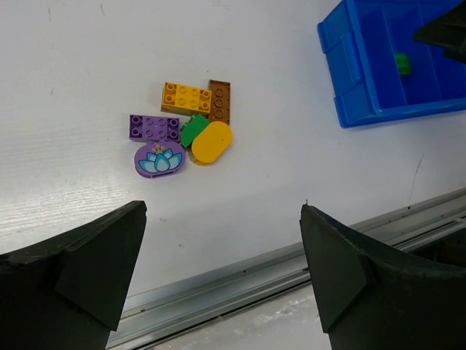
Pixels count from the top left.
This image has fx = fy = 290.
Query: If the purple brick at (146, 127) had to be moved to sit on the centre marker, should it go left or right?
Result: right
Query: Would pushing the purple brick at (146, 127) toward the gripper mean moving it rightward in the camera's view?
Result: yes
